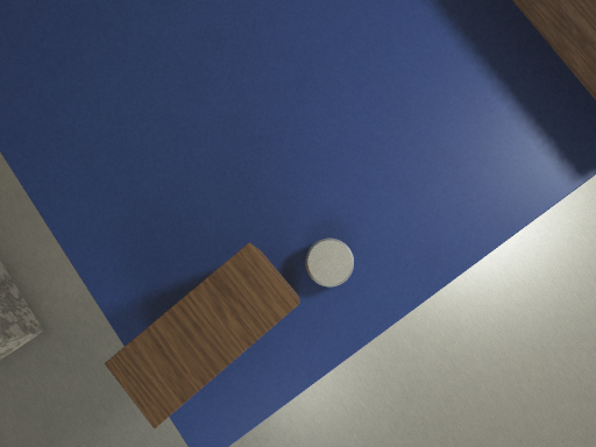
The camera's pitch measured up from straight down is 7 degrees.
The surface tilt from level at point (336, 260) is 0 degrees.
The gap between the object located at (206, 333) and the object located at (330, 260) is 4 centimeters.
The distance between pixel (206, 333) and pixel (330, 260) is 26 centimeters.
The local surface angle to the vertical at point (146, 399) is 90 degrees.
